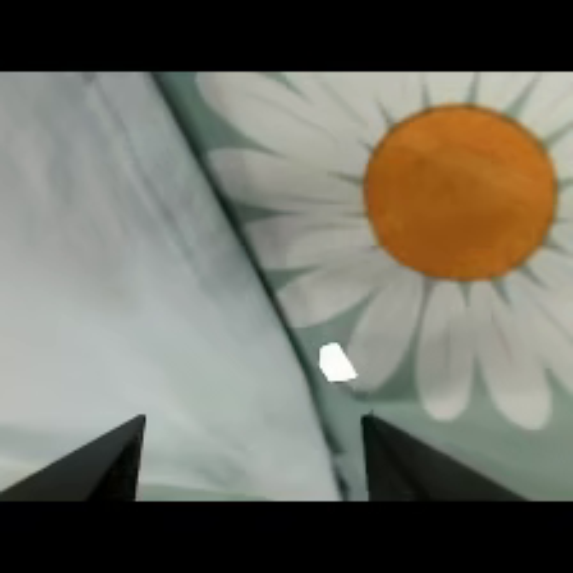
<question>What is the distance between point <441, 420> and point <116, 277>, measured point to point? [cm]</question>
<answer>10.4</answer>
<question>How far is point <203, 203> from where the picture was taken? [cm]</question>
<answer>15.1</answer>
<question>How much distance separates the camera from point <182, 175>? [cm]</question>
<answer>14.9</answer>
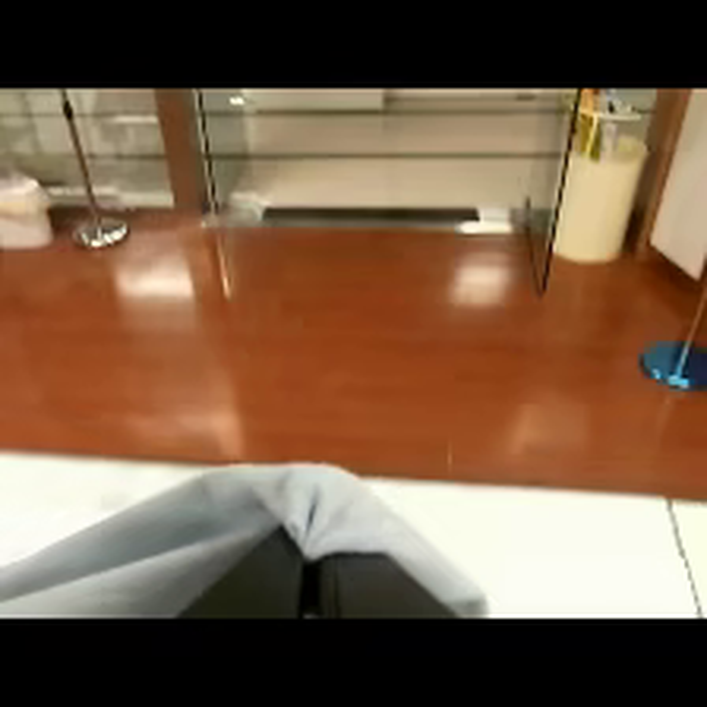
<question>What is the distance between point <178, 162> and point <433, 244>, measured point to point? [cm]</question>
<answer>42.7</answer>
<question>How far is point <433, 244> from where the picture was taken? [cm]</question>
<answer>114.6</answer>
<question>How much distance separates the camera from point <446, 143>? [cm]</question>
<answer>107.7</answer>
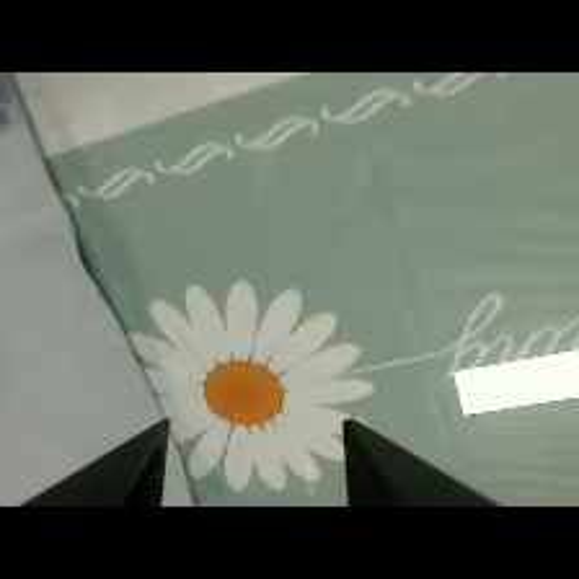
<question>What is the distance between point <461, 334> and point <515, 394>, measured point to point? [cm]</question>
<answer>4.1</answer>
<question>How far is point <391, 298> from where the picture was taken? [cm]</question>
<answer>25.9</answer>
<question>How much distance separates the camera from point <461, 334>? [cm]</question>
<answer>26.3</answer>
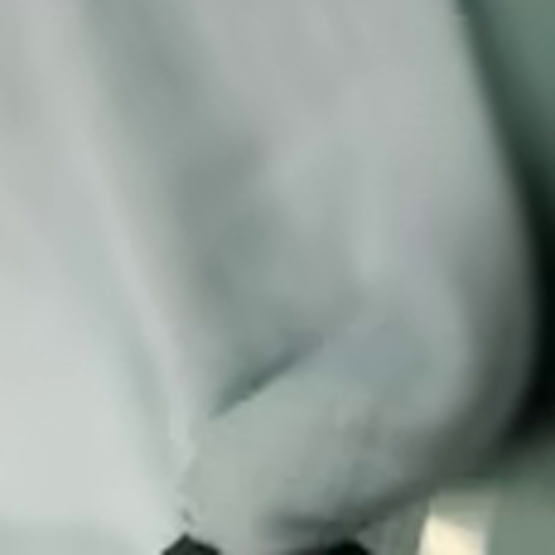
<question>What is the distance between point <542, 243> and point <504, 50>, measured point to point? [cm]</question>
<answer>2.1</answer>
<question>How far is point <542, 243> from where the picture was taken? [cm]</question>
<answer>11.0</answer>
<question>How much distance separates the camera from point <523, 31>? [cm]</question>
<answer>9.7</answer>
